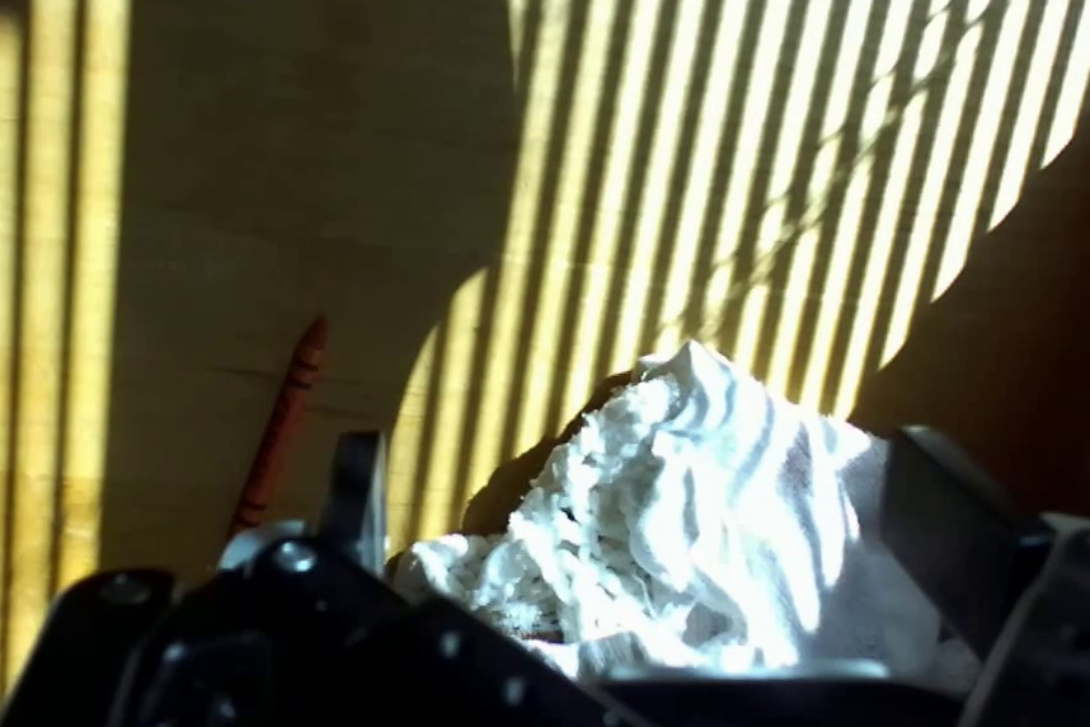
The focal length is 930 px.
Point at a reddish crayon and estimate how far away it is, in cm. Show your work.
Position in the image: (278, 428)
Endpoints: (243, 529), (322, 317)
Span in the image = √((322 - 243)² + (529 - 317)²) = 226 px
Actual span ≈ 7.8 cm
Distance = focal length · actual span / span in the image = 930 · 7.8 / 226 = 32.1 cm
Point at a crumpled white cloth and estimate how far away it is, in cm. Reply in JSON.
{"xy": [714, 506], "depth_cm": 30.0}
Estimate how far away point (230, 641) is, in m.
0.110
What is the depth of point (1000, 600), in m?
0.128
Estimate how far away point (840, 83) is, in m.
0.325
